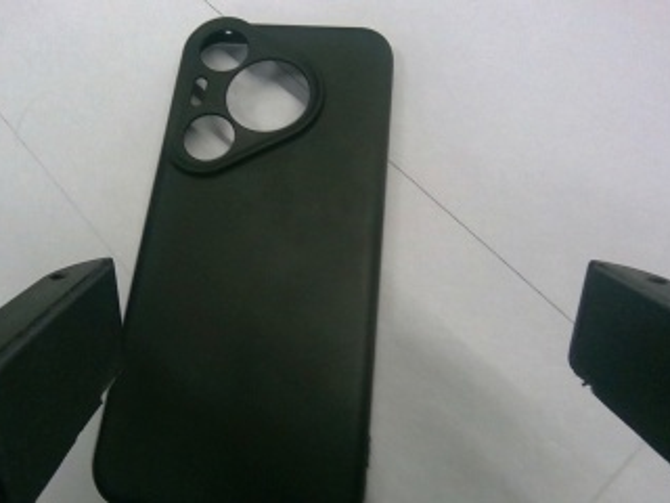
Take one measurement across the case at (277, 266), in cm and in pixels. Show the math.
Physical span ≈ 7.7 cm
Endpoints: (140, 257), (378, 273)
Span in the image = √((378 − 140)² + (273 − 257)²) = 239 px
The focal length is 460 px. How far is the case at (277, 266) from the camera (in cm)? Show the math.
Distance = focal length × physical span ÷ span in the image = 460 × 7.7 ÷ 239 = 14.8 cm
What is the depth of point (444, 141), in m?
0.160
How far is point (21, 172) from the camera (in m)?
0.170
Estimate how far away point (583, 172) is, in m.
0.153
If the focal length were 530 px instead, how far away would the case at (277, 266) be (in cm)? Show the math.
Distance = focal length × physical span ÷ span in the image = 530 × 7.7 ÷ 239 = 17.1 cm
